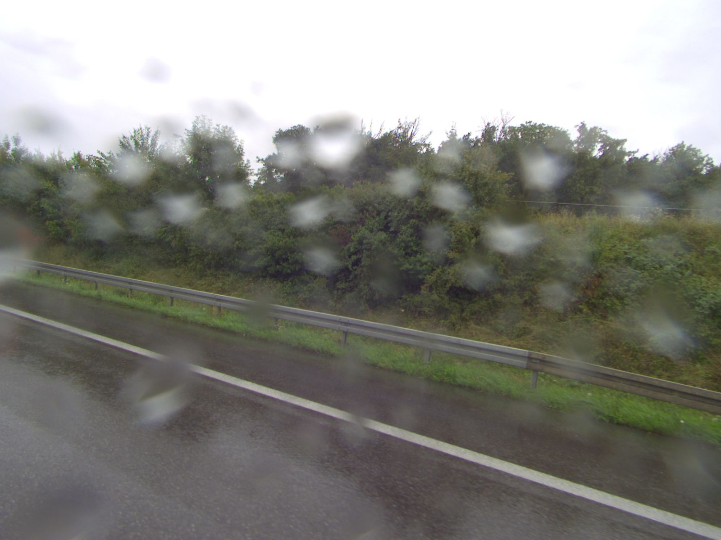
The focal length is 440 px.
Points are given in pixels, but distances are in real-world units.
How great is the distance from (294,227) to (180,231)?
6.34m

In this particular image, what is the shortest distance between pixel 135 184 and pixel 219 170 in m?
5.45

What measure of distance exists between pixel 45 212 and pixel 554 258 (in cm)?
2745

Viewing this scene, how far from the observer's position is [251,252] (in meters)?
15.6

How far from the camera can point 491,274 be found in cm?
1228

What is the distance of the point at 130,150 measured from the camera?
23287 mm

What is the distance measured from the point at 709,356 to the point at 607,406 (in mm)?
4519

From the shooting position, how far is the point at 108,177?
22.8m

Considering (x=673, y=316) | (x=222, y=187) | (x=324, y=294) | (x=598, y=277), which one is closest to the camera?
(x=673, y=316)

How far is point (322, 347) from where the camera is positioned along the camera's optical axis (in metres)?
9.70

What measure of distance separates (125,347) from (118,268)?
135 inches

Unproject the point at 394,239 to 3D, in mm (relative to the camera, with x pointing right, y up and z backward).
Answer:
(1042, 918, -13921)

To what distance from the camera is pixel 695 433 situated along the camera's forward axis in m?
6.62

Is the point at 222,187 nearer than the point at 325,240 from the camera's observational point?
No

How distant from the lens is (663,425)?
22.1 ft

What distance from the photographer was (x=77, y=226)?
792 inches

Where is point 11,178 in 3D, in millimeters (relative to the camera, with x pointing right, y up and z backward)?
(-20600, 5227, -25459)

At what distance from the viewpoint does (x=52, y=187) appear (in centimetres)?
2350

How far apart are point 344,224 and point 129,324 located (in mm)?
7649

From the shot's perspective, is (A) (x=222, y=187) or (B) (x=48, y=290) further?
(A) (x=222, y=187)

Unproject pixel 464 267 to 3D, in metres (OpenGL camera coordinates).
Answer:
(2.77, 0.04, -12.07)

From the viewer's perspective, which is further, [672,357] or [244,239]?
[244,239]

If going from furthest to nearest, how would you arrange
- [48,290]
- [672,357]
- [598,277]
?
[48,290]
[598,277]
[672,357]
